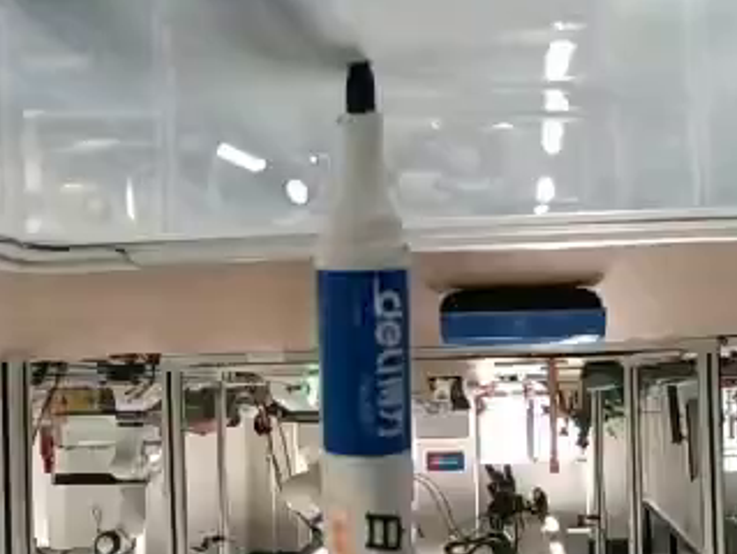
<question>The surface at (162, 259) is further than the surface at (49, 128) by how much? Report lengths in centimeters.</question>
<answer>13.7 centimeters</answer>
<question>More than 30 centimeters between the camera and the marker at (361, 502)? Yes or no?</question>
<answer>no</answer>
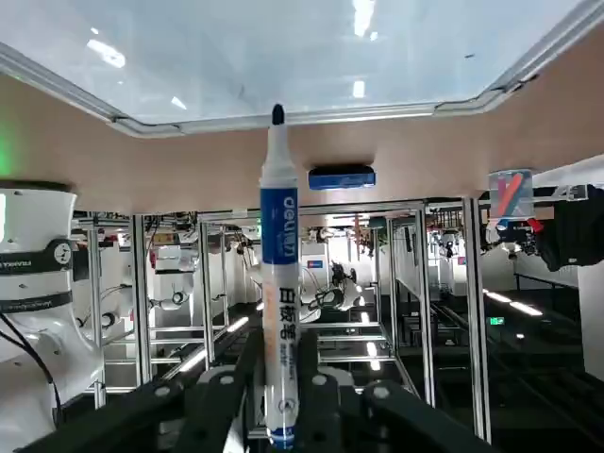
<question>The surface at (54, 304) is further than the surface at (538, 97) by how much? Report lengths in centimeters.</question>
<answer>33.6 centimeters</answer>
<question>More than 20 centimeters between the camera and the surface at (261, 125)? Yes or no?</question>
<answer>yes</answer>
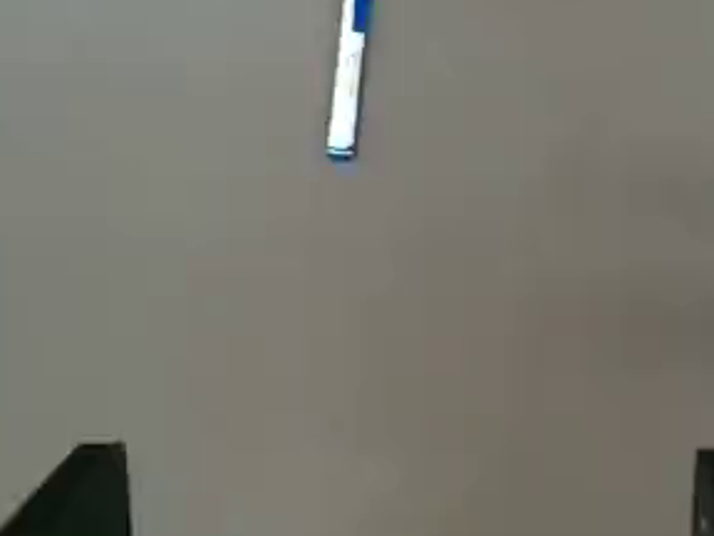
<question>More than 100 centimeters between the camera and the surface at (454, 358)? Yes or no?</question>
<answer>no</answer>
